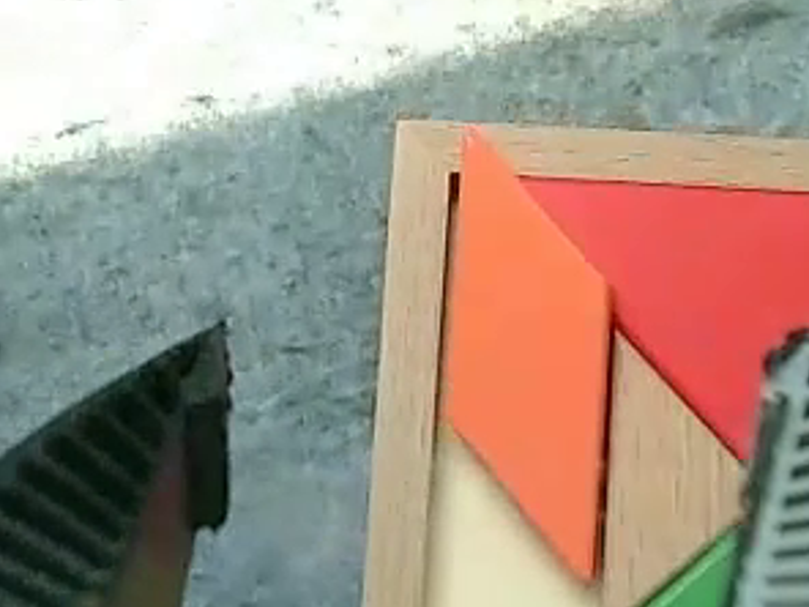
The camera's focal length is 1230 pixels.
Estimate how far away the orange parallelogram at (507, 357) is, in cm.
19.9
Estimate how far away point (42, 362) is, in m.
0.226
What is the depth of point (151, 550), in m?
0.106
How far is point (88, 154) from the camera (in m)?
0.234
